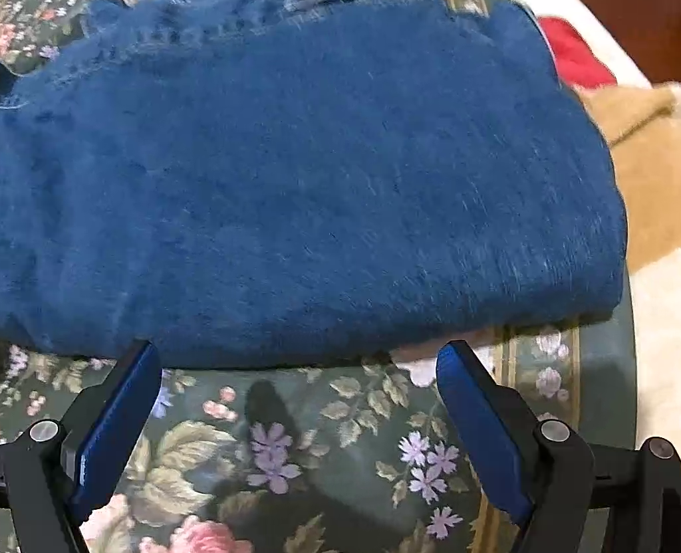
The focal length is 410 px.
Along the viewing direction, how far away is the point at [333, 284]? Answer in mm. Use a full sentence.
The camera is separated from the point at [333, 284] by 135 mm.
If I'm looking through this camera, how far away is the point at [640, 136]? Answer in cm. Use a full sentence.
The point at [640, 136] has a depth from the camera of 14.7 cm.
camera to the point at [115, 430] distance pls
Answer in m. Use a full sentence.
The estimated depth of the point at [115, 430] from the camera is 0.073 m.
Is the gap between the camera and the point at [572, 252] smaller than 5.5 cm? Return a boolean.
false
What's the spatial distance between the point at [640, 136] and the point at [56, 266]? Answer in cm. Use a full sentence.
Measured point to point, the point at [640, 136] and the point at [56, 266] are 27.9 cm apart.
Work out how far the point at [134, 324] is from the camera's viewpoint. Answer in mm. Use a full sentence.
The point at [134, 324] appears at a camera distance of 145 mm.
